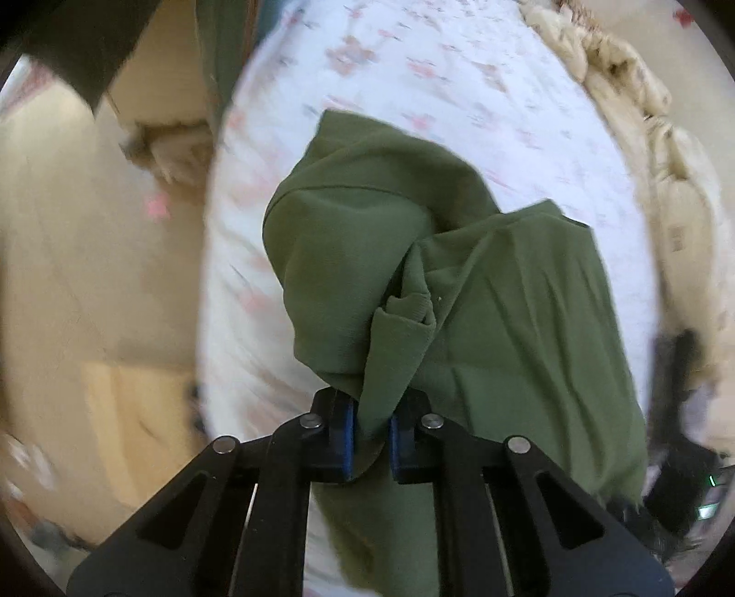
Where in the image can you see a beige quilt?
(643, 106)

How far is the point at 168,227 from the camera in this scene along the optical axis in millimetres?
534

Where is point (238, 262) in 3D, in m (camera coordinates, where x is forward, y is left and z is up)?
(0.181, 0.090, 0.023)

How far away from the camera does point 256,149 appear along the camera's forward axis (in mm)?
185

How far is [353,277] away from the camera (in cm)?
9.8

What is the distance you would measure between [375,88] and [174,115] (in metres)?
0.54

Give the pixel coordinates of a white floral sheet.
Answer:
(459, 82)

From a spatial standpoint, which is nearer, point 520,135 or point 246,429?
point 246,429

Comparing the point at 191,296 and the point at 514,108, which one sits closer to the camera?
the point at 514,108

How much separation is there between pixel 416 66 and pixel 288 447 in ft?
1.21

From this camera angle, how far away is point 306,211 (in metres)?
0.10

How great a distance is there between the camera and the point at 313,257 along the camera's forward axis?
0.10 meters

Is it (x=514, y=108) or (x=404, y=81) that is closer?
(x=404, y=81)

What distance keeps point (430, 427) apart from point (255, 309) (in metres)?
0.14

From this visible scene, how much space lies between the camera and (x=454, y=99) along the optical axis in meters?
0.27

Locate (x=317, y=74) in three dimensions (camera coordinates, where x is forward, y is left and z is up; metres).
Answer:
(0.201, 0.048, 0.207)

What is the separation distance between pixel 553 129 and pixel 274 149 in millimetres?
450

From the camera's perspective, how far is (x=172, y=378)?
0.40 meters

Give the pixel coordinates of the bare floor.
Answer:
(92, 275)

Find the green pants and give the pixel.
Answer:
[496, 294]

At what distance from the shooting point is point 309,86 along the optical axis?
19.9 cm
